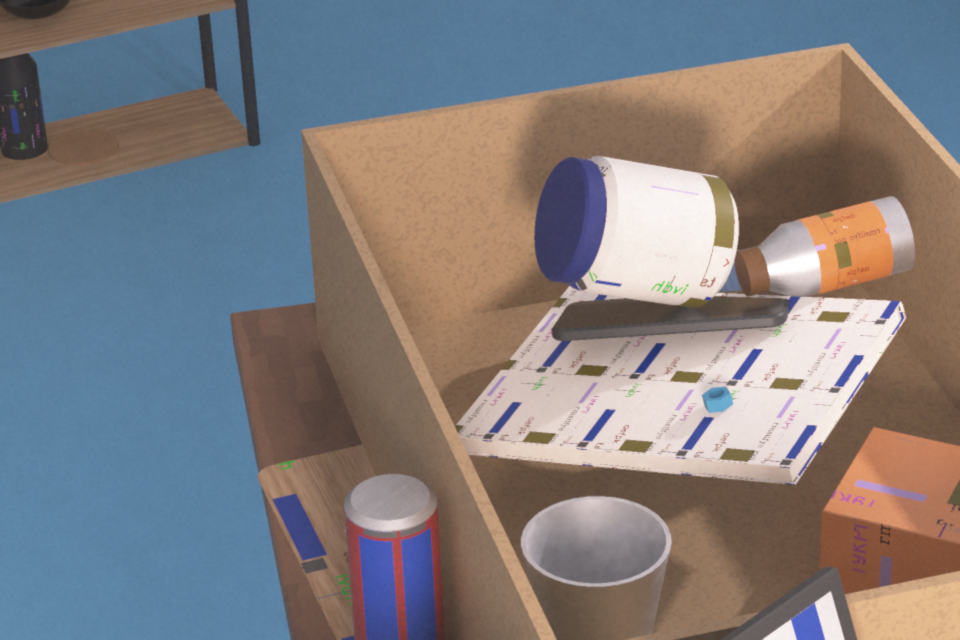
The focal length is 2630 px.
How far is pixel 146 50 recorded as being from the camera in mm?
3767

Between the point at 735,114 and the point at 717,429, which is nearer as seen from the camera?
the point at 717,429

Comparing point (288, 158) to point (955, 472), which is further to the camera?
point (288, 158)

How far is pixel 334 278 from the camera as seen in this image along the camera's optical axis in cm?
176.8

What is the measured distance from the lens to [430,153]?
1.83 meters

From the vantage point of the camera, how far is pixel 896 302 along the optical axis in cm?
164.0

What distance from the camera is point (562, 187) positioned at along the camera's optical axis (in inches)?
64.97

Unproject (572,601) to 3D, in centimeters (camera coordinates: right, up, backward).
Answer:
(5.3, -16.2, -151.4)

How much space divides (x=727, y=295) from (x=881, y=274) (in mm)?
100

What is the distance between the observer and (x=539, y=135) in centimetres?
184.3

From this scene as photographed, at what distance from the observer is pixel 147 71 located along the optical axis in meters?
3.71

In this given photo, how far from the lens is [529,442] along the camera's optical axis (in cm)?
163.6

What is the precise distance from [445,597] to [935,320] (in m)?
0.43

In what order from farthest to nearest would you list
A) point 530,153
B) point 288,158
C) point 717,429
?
point 288,158 > point 530,153 > point 717,429

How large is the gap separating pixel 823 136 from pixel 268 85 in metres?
1.84

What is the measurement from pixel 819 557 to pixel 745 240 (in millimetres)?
357

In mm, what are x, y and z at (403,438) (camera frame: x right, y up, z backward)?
(-47, -73, -1612)
